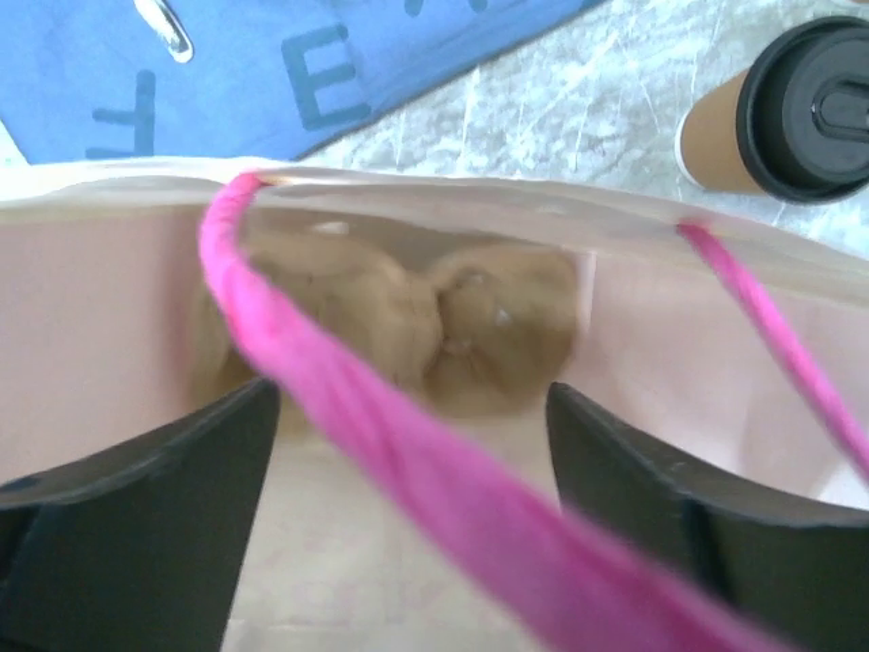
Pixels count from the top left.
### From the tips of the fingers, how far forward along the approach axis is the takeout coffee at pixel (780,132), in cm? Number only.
15.6

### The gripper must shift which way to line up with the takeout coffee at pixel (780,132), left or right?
right

